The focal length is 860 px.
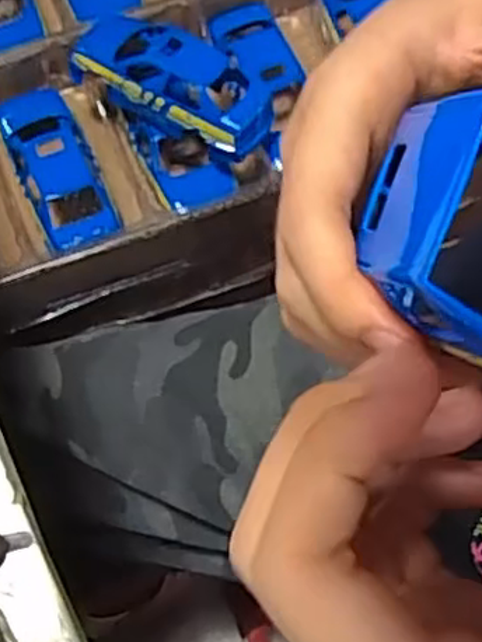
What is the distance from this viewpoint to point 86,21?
23.78 inches

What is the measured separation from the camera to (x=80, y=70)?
1.898ft

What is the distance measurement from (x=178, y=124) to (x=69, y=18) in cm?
12.2

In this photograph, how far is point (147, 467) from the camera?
0.51 m

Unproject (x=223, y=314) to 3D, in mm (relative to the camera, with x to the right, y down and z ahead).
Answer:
(-11, -2, 550)

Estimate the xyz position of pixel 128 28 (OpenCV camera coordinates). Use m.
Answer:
(-0.070, -0.176, 0.577)

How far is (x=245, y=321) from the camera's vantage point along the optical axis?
0.54 metres

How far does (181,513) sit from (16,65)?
318 mm

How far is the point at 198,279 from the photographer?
2.038 ft

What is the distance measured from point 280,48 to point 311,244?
45.4 cm

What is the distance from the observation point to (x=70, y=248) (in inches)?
21.63

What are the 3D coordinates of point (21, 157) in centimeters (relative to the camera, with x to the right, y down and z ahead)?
(-14.1, -10.1, 58.0)

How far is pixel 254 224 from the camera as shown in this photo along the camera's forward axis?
0.59 m

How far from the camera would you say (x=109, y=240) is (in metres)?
0.55

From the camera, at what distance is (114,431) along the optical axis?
0.51 metres

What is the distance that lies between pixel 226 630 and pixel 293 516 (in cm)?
91.1

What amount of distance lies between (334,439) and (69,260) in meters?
0.43

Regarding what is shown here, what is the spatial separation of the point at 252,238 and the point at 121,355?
0.424ft
